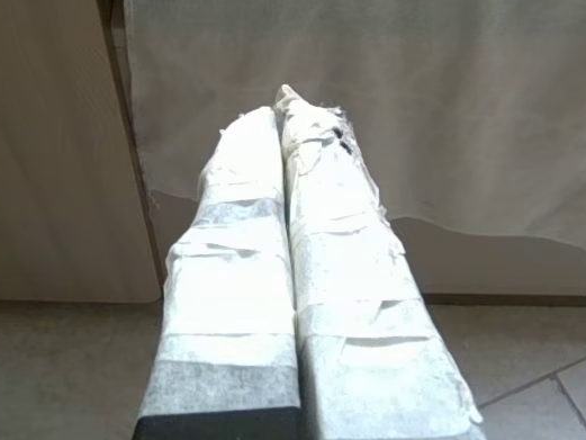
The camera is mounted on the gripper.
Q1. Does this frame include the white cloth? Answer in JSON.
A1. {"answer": true}

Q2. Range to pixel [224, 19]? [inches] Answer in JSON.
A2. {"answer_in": 14.3}

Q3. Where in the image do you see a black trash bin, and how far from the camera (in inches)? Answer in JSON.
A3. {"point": null, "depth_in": null}

